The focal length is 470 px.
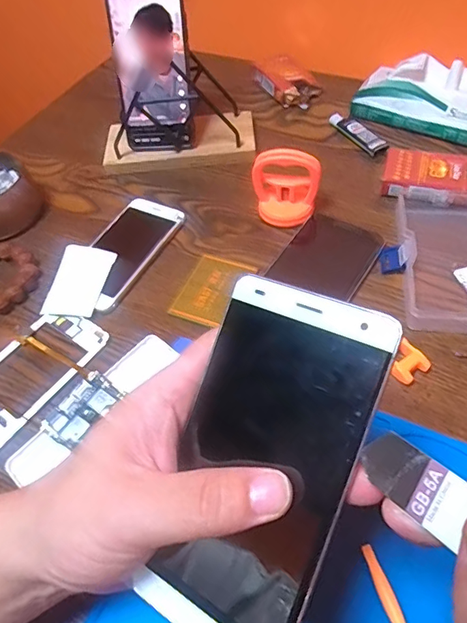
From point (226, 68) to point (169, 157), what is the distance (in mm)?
197

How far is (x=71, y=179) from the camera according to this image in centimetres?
54.5

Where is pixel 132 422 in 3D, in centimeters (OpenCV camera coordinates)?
(-4.1, 4.5, 19.2)

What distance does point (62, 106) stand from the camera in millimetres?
659

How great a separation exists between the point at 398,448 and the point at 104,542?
0.352ft

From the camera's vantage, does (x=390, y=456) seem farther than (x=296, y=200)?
No

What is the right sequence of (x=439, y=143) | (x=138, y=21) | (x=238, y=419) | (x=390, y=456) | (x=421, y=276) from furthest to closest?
(x=439, y=143), (x=138, y=21), (x=421, y=276), (x=238, y=419), (x=390, y=456)

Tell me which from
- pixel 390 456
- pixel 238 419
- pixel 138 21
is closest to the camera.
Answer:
pixel 390 456

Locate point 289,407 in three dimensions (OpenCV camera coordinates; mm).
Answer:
(21, 37, 181)

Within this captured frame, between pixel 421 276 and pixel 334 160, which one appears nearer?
pixel 421 276

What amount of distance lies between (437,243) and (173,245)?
0.247 meters

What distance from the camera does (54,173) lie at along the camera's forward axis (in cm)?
55.4

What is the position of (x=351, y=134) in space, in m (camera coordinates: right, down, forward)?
(0.133, -0.199, 0.531)

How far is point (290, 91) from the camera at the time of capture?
56.8 centimetres

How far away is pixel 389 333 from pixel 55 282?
34.7 centimetres

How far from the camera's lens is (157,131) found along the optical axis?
0.518 meters

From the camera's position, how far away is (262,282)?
0.193 m

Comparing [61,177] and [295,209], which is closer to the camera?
[295,209]

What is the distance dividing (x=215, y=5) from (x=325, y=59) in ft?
0.539

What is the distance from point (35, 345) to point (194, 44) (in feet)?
1.586

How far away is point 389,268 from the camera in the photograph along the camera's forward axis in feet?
1.370

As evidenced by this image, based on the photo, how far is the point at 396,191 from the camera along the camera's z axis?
465mm

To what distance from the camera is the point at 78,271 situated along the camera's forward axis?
431 mm
